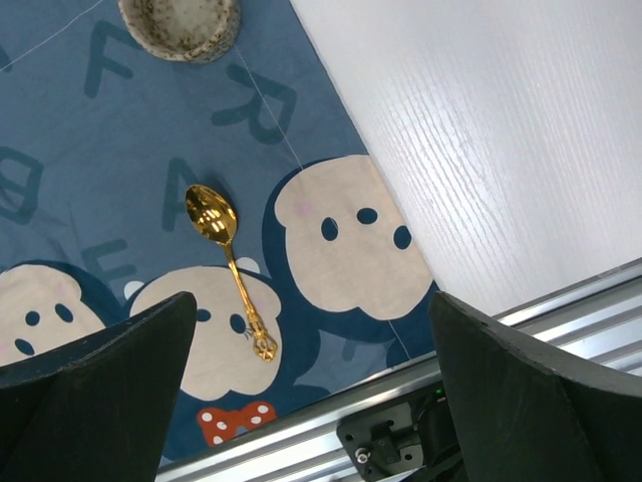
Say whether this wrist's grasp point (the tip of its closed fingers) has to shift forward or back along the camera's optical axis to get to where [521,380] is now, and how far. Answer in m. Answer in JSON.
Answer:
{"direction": "back", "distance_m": 0.065}

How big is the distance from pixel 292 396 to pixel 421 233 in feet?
0.609

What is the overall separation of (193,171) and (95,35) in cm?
11.8

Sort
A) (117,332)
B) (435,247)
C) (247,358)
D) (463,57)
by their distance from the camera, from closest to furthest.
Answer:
(117,332) < (463,57) < (435,247) < (247,358)

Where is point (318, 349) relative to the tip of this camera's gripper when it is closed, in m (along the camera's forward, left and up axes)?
(0.191, -0.002, -0.071)

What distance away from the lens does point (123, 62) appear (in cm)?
28.7

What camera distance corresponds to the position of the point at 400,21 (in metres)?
0.269

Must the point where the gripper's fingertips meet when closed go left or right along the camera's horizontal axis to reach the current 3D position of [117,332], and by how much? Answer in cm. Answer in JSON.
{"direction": "left", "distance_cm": 4.8}

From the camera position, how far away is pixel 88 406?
0.261 feet

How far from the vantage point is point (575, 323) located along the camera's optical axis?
0.317 m

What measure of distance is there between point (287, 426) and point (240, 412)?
4.6cm

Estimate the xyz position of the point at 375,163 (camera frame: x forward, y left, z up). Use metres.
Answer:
(0.295, -0.041, 0.061)

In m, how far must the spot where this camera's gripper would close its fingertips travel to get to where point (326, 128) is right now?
0.175

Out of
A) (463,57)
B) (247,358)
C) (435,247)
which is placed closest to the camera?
(463,57)

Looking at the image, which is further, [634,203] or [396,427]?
[396,427]

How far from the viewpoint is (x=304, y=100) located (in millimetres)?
285

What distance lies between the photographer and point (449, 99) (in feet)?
0.918

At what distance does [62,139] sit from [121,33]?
0.311 feet

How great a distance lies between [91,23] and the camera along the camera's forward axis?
0.282 m

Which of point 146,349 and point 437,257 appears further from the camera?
point 437,257

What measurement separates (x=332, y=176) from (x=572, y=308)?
22.2 centimetres

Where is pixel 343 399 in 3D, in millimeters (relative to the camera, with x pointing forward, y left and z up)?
(354, -21, -140)

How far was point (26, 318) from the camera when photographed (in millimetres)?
352

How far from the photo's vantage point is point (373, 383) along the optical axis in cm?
34.7

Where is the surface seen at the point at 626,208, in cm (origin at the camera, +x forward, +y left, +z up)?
(29.2, -23.0, 2.7)

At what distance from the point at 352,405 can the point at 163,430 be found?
263 millimetres

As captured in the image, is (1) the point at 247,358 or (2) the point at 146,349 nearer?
(2) the point at 146,349
